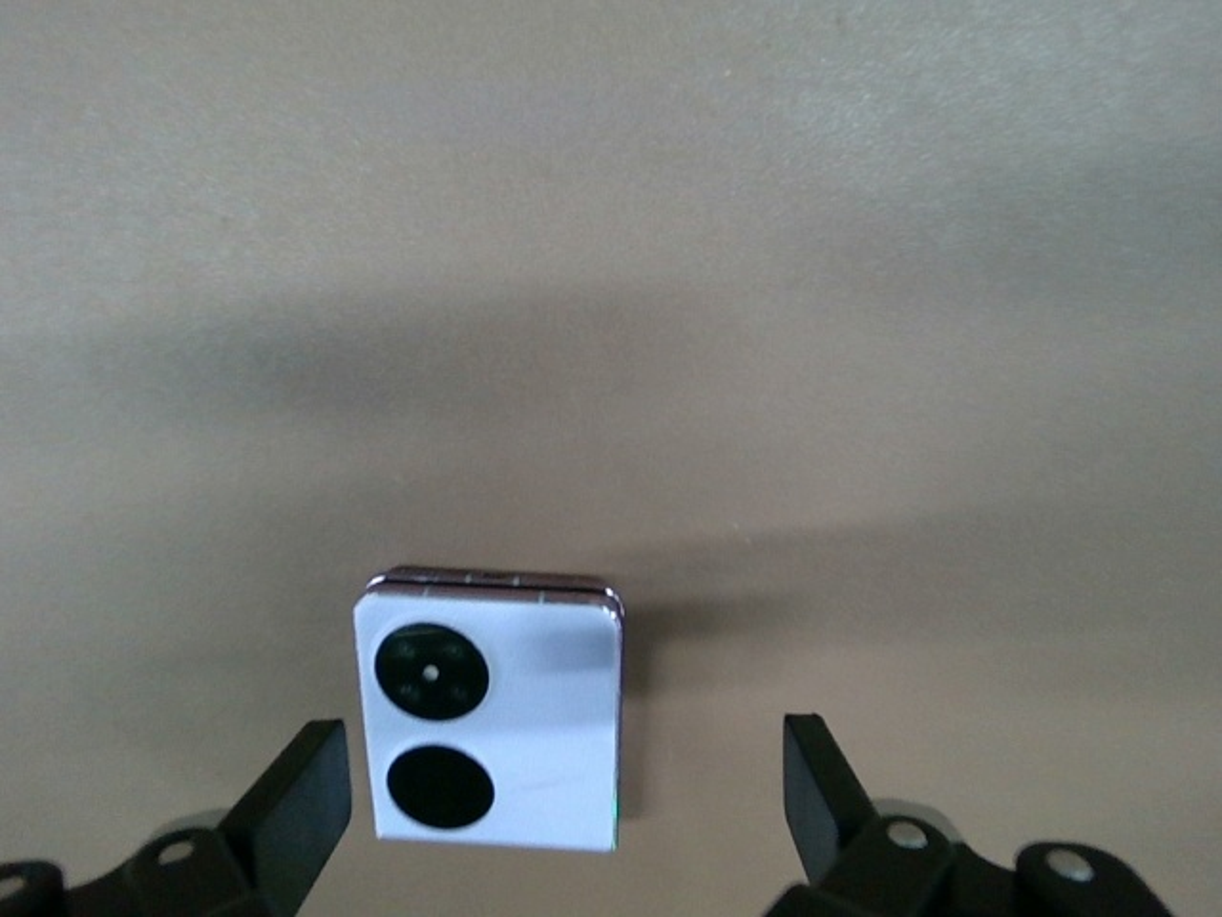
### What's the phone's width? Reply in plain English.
From the image, the width of the phone is estimated at 7.0 centimeters.

